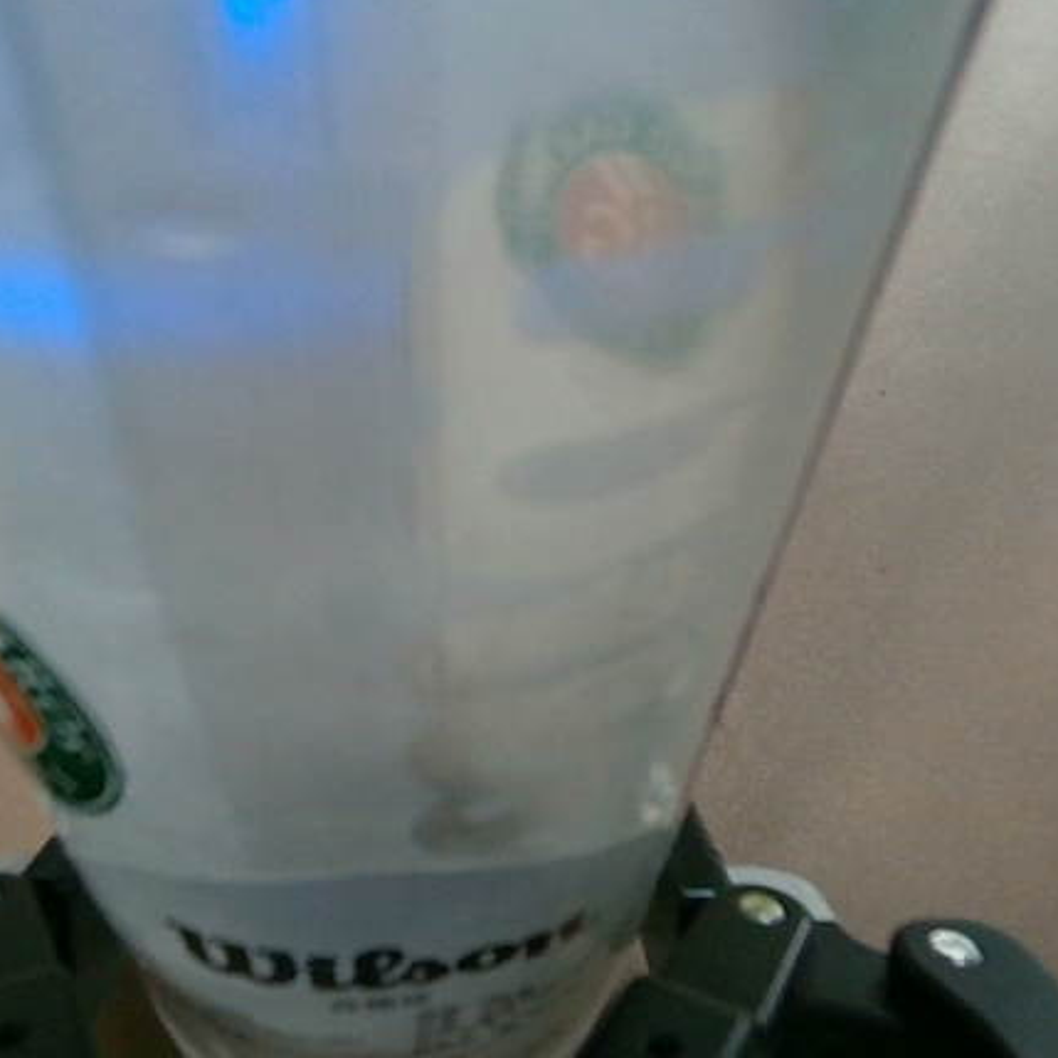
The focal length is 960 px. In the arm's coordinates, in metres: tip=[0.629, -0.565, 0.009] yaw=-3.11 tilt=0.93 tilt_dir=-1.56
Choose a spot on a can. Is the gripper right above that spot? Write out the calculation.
Can: pixel (378, 492)
Where the gripper would land: (399, 838)
Offset right in the picture ≈ 0.002 m
Offset up in the picture ≈ -0.026 m, ignoring height (the point only appears above the landing spot because of the viewpoint)
Picture right, in the arm's axes = (cos(yaw), sin(yaw)) = (cos(-3.11), sin(-3.11)) = (-1.000, -0.032)
Picture up, in the arm's axes = (-sin(yaw), cos(yaw)) = (0.032, -1.000)
Move = offset right * picture right + offset up * picture up = 0.002 * (-1.000, -0.032) + (-0.026) * (0.032, -1.000) = (-0.003, 0.026) m
Target = tip + move = (0.629, -0.565) + (-0.003, 0.026) = (0.626, -0.539) m
Distance to move = sqrt((-0.003)^2 + 0.026^2) = 0.026 m
Lined up (within 0.02 m)? 0.026 >= 0.02, so no
